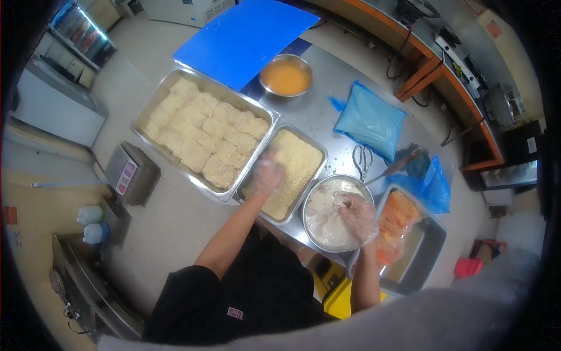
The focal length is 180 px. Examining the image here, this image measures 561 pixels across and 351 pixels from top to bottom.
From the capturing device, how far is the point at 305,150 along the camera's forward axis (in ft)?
2.026

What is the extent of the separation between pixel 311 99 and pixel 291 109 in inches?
3.62

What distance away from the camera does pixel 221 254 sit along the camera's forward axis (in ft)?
1.211

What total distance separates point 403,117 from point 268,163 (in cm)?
62.9

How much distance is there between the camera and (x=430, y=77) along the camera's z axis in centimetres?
119.5

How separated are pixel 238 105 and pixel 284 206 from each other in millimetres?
410

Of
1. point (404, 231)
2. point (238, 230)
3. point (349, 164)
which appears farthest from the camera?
point (349, 164)

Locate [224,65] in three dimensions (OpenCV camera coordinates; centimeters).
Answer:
(-19.6, -41.1, 57.2)

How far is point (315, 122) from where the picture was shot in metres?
0.663

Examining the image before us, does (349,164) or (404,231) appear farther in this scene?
(349,164)

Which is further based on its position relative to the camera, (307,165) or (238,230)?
(307,165)

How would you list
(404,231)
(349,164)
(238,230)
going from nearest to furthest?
(238,230)
(404,231)
(349,164)

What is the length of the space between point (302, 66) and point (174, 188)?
1352 millimetres

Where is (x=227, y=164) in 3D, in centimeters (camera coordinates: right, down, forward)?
(-16.1, -3.3, 57.8)

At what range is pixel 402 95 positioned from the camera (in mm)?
1430

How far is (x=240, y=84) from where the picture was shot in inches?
22.43

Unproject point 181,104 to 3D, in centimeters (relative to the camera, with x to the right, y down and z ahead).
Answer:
(-37.9, -27.7, 61.4)

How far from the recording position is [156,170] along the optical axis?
130.6 centimetres

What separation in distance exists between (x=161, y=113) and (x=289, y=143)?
52.9 cm

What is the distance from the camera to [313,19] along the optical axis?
1.940ft

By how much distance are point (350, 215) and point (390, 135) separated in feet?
1.431

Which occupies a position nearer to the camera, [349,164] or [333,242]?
[333,242]

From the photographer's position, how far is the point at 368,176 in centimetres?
63.3
